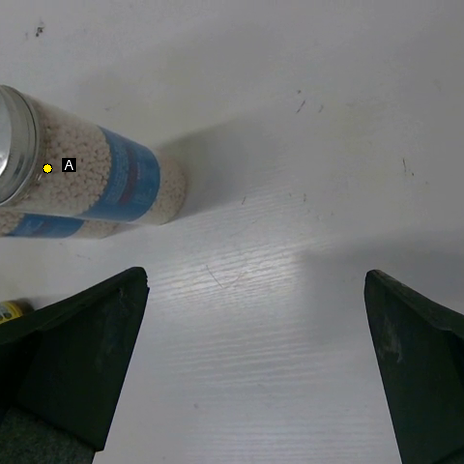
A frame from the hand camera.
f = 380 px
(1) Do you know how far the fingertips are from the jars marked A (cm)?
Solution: 11.4 cm
